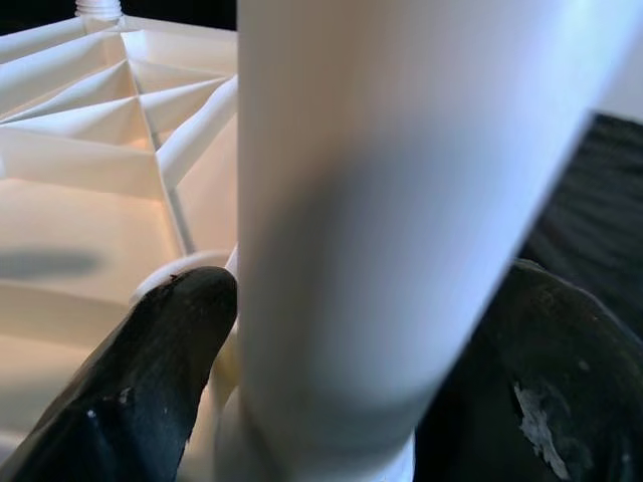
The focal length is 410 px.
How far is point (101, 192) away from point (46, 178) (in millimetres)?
26

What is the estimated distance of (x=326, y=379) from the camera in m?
0.06

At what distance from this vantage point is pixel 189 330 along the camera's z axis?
0.239 feet

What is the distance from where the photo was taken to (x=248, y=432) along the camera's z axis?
80mm

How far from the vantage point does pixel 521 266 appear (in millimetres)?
75

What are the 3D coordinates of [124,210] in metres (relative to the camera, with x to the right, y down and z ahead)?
(-0.097, -0.012, 0.198)

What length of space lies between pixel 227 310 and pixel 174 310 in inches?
0.63

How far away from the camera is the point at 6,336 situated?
0.13 meters

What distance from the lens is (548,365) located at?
0.07 metres

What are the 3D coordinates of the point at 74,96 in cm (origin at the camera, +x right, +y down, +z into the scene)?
(-16.4, -9.2, 26.9)

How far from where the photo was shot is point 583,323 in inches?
2.54

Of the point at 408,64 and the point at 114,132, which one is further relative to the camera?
the point at 114,132

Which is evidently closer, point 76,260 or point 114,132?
point 76,260

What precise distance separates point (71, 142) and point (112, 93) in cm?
9.4

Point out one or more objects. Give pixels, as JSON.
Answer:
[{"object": "leg", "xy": [402, 201]}]

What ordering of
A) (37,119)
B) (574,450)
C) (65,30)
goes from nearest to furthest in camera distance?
(574,450) < (37,119) < (65,30)

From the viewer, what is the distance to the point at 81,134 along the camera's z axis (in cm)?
23.3

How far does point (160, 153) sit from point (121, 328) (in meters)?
0.17
